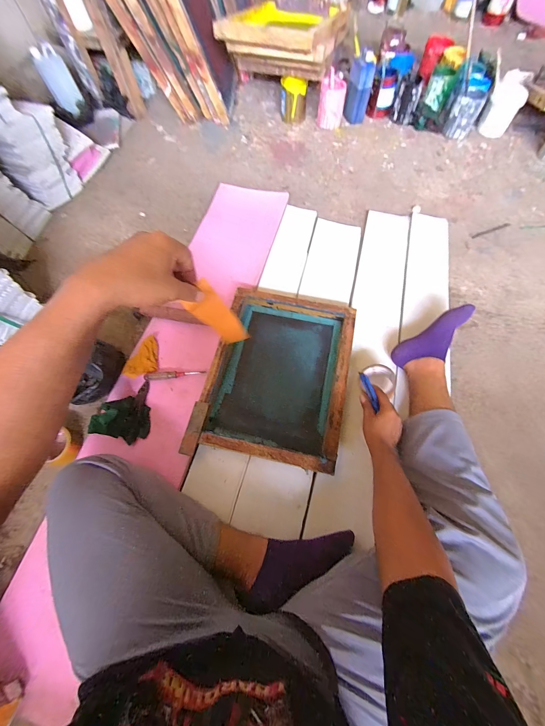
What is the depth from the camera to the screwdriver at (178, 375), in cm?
77.1
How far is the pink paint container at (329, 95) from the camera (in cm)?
115.8
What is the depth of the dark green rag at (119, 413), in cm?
73.1
